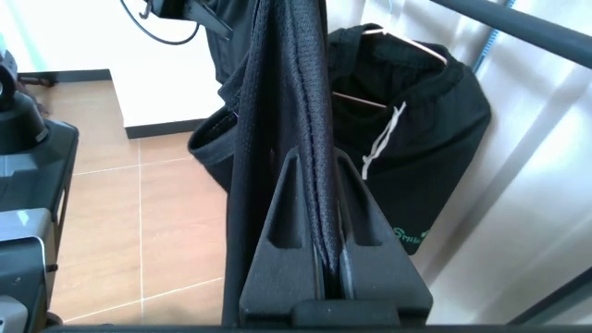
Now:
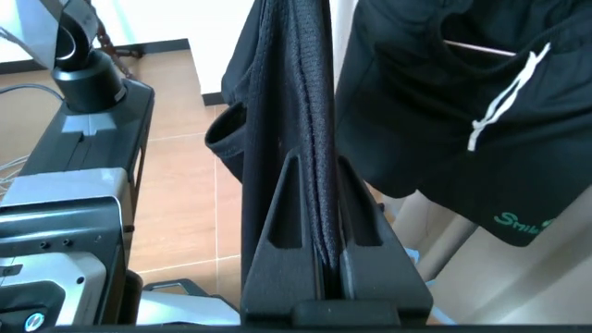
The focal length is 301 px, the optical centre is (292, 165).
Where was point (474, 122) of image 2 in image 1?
[364, 157]
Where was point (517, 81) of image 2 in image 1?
[388, 128]
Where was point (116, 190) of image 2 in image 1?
[38, 230]
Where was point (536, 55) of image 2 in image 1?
[398, 109]
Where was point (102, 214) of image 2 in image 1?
[21, 255]
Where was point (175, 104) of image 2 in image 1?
[93, 137]
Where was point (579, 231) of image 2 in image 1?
[449, 239]
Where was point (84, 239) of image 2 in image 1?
[1, 282]
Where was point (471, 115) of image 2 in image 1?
[361, 151]
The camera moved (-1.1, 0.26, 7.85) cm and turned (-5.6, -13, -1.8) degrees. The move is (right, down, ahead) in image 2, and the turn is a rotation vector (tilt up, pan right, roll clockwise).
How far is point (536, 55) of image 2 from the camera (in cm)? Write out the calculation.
Same point in image 1: (398, 109)
Lens distortion: too large to triangulate
Depth ~ 37.6 cm
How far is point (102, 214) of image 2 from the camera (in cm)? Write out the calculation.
Same point in image 1: (21, 255)
Lens distortion: small
Corrected for the turn = (21, 255) rotated by (5.6, 13, 1.8) degrees = (127, 207)
Parallax in x = 127 - 102 = 25 px
Pixels from centre = 127 - 292 = -165 px
Depth = (focal length * move right - pixels from centre * move ahead) / parallax = (301 * (-1.1) - (-165) * 7.85) / 25 = (-331.1 - (-1295.25)) / 25 = 964.15 / 25 = 38.6 cm
